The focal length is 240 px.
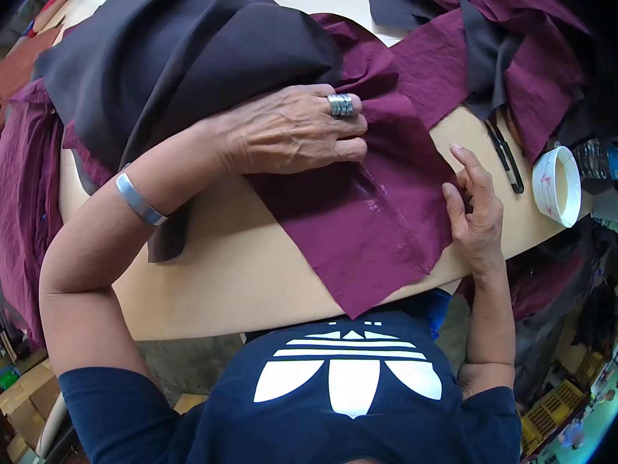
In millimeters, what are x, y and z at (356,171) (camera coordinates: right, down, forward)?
(43, -55, 208)

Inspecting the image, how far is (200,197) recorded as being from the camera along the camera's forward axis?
0.676 ft

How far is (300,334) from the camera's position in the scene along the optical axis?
0.223 meters

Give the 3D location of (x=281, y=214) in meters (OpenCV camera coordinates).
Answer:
(-0.025, -0.017, 0.219)

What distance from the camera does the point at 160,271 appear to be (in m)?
0.222

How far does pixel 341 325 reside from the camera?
0.234 m

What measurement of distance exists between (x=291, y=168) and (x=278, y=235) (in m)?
0.073

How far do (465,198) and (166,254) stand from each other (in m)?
0.310

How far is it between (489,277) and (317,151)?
0.701 ft

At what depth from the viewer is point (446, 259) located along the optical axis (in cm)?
22.5

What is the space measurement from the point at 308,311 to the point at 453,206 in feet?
0.598

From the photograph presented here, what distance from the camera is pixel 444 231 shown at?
0.725 ft

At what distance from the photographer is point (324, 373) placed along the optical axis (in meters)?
0.178

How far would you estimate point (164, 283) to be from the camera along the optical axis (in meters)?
0.226

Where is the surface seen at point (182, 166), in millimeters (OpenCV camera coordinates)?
(-83, -45, 137)

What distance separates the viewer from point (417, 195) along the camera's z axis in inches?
8.29
